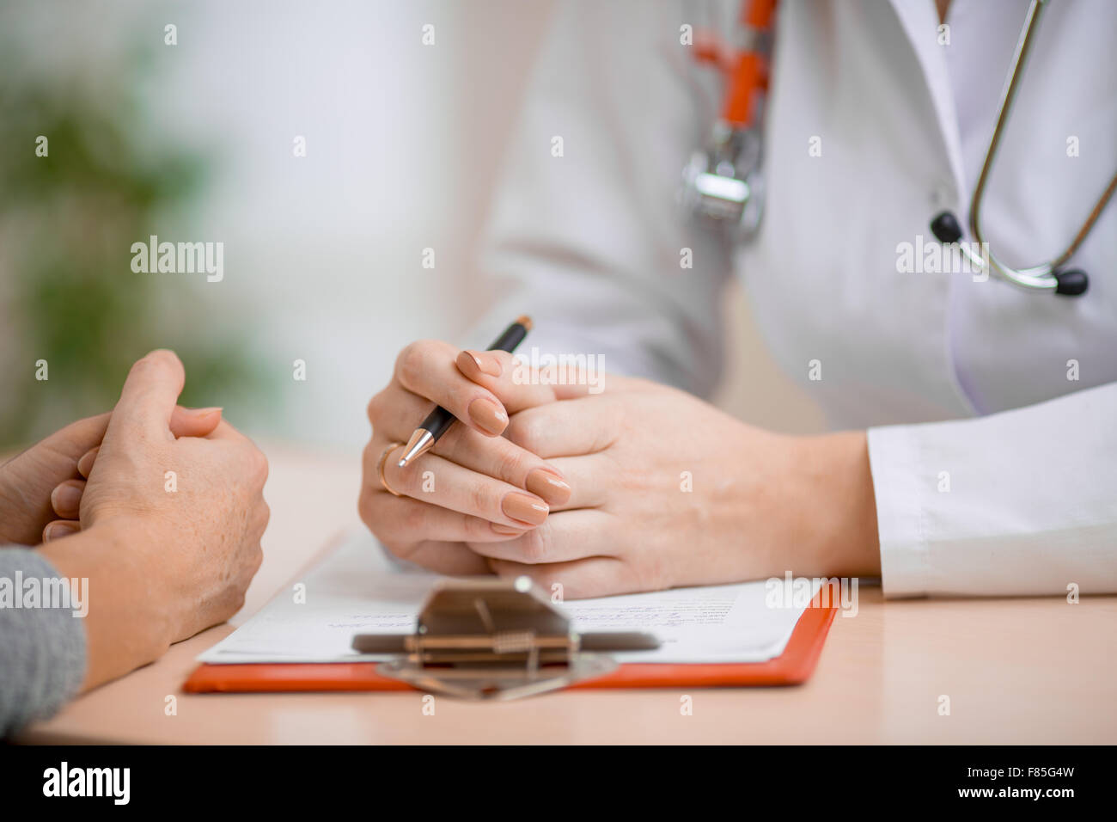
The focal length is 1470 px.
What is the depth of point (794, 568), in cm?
61.5
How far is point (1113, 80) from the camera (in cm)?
65.7
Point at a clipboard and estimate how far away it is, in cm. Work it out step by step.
Pixel: (590, 674)
Edge pixels: (188, 679), (818, 652)
Span in the image = sqrt((818 - 188)^2 + (679 - 652)^2) = 631 px
True span: about 20.8 cm
Depth = focal length * true span / span in the image = 1470 * 20.8 / 631 = 48.5 cm
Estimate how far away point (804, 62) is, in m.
0.762
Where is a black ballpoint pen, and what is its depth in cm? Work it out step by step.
Pixel: (445, 416)
Edge pixels: (399, 465), (528, 316)
Span in the image = sqrt((528 - 399)^2 + (465 - 316)^2) = 197 px
True span: about 7.8 cm
Depth = focal length * true span / span in the image = 1470 * 7.8 / 197 = 58.2 cm
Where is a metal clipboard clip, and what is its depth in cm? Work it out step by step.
Pixel: (496, 643)
Edge pixels: (353, 641), (657, 646)
Span in the image = sqrt((657 - 353)^2 + (646 - 641)^2) = 304 px
True span: about 10.0 cm
Depth = focal length * true span / span in the image = 1470 * 10.0 / 304 = 48.4 cm
